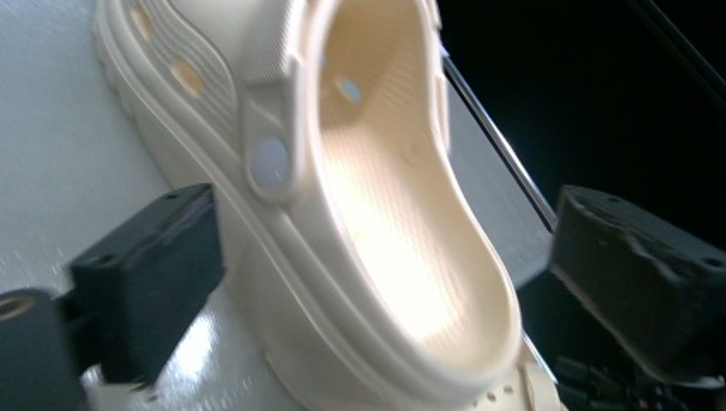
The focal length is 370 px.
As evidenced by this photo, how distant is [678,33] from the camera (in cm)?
64.7

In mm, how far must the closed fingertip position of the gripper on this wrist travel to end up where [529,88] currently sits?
819

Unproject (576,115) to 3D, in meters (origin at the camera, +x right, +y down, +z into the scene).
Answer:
(0.440, -0.187, 0.764)

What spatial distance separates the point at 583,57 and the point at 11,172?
87.8cm

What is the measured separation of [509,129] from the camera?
0.845 metres

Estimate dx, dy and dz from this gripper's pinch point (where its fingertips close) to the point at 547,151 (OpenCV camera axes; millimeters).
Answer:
(392, -121, 698)

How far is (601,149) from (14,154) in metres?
0.882

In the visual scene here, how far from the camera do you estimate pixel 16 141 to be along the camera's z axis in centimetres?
25.6

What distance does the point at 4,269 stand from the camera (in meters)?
0.235

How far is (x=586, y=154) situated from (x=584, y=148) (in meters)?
0.015

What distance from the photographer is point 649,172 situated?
714 mm

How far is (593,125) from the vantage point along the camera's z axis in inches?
29.55

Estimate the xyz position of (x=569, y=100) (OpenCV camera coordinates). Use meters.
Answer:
(0.427, -0.219, 0.765)

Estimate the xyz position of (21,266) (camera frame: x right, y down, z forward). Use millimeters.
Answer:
(-222, 39, 239)

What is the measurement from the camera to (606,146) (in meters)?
0.744

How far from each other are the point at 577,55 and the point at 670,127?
217mm

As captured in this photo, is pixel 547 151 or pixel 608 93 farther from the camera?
pixel 547 151

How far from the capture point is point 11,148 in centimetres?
25.4

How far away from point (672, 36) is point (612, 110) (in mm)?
144

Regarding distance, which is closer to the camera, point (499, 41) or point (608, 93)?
point (608, 93)

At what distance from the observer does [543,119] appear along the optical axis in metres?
0.799

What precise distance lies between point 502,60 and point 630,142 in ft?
1.020
